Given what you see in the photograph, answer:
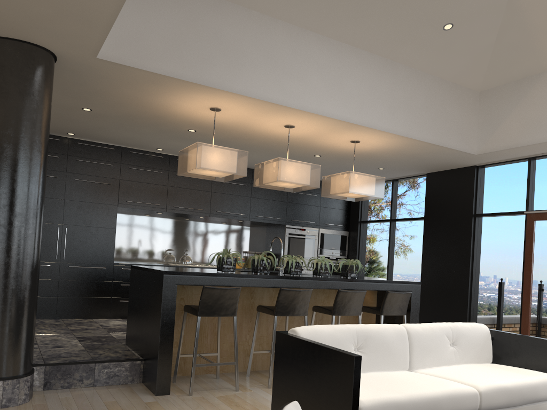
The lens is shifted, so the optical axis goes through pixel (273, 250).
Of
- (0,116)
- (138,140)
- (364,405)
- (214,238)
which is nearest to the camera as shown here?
(364,405)

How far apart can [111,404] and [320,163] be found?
4.73m

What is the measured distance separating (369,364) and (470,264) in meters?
4.06

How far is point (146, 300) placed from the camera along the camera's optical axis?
443 centimetres

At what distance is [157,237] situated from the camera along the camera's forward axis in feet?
25.7

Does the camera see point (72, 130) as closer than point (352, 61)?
No

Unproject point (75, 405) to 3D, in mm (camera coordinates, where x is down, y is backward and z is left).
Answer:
(1202, -3635, 1525)

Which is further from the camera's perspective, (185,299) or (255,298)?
(255,298)

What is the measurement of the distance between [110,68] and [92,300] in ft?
12.3

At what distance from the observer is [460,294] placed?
6.76 m

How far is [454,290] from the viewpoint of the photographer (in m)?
6.85

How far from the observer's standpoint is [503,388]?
3045 mm

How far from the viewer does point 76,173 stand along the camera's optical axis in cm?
657

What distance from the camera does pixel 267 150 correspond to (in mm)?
6553

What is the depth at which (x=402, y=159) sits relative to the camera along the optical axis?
6.62m

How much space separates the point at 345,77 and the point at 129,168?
3.52 meters

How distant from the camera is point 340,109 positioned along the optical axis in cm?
497

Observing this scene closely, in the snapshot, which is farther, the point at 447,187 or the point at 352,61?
the point at 447,187

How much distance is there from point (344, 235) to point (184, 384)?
5226mm

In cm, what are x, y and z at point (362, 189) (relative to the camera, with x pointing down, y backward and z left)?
(-71, -551, -105)

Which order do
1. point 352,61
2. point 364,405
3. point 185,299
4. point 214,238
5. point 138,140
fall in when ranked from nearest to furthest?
point 364,405
point 185,299
point 352,61
point 138,140
point 214,238

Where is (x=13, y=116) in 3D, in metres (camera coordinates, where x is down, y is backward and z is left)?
(-0.99, -3.50, 1.93)

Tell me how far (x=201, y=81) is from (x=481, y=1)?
111 inches
